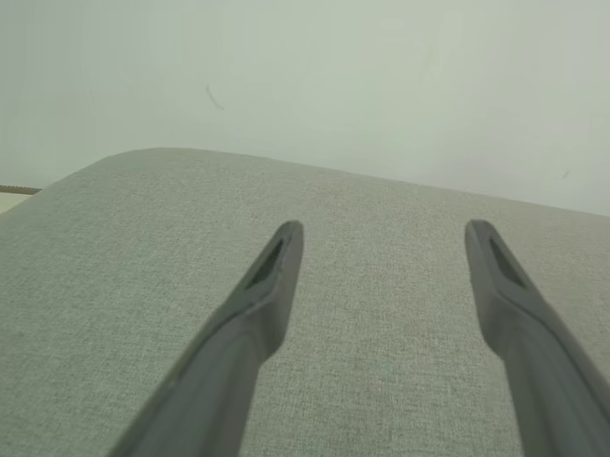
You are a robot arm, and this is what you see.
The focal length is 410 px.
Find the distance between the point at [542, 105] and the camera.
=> Roughly 21.0 inches.
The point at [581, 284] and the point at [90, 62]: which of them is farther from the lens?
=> The point at [90, 62] is the more distant one.
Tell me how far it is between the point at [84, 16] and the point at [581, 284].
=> Estimated: 27.6 inches.
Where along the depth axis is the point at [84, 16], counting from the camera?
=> About 23.5 inches.
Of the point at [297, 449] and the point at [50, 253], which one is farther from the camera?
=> Probably the point at [50, 253].
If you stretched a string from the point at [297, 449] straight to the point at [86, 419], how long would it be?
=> Close to 3.8 inches.
